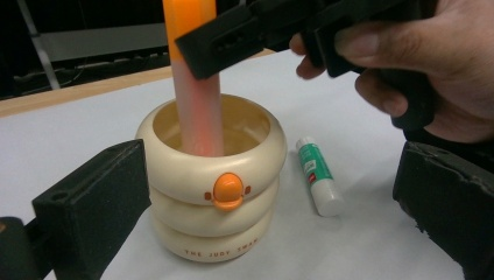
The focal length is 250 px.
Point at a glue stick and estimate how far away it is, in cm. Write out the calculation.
Pixel: (326, 195)
Endpoints: (306, 182), (329, 171)
Span in the image = sqrt((329 - 306)^2 + (182 - 171)^2) = 25 px
Actual span ≈ 2.5 cm
Depth = focal length * actual span / span in the image = 250 * 2.5 / 25 = 25.0 cm
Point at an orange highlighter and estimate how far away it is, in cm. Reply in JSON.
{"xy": [188, 13], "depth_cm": 12.9}
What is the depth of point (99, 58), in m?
1.887
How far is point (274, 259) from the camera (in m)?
0.200
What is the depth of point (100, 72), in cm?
184.8
